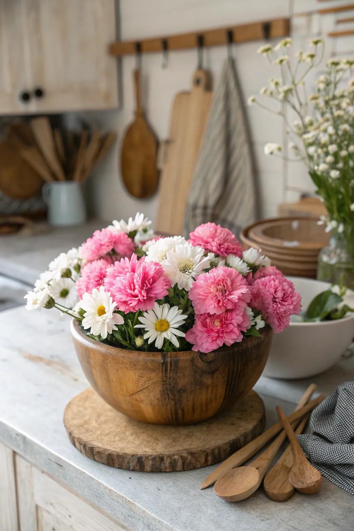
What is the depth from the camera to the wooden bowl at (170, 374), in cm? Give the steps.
Edges: (72, 340), (270, 347)
Physical size across the line of sight ≈ 26.0 cm
Apparent size = √((270 − 72)² + (347 − 340)²) = 198 px
Focal length ≈ 580 px
Distance = focal length × physical size ÷ apparent size = 580 × 26.0 ÷ 198 = 76.2 cm
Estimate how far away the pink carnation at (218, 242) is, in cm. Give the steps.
Edges: (190, 233), (242, 252)
Physical size across the line of sight ≈ 8.1 cm
Apparent size = √((242 − 190)² + (252 − 233)²) = 55 px
Distance = focal length × physical size ÷ apparent size = 580 × 8.1 ÷ 55 = 85.4 cm
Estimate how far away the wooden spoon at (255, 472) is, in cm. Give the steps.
Edges: (316, 388), (214, 492)
Physical size across the line of sight ≈ 17.8 cm
Apparent size = √((316 − 214)² + (492 − 388)²) = 146 px
Distance = focal length × physical size ÷ apparent size = 580 × 17.8 ÷ 146 = 70.7 cm
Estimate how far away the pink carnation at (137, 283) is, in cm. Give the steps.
Edges: (113, 299), (161, 266)
Physical size across the line of sight ≈ 7.3 cm
Apparent size = √((161 − 113)² + (299 − 266)²) = 58 px
Distance = focal length × physical size ÷ apparent size = 580 × 7.3 ÷ 58 = 73.0 cm
